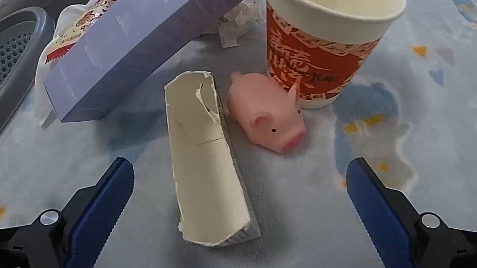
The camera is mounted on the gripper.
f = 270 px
Does the red paper cup at (x=325, y=25) come before or after the image centre in a left-to-right scan?
After.
Relative to the purple box at (x=158, y=22), is the camera's pointing error a rightward one?
Yes.
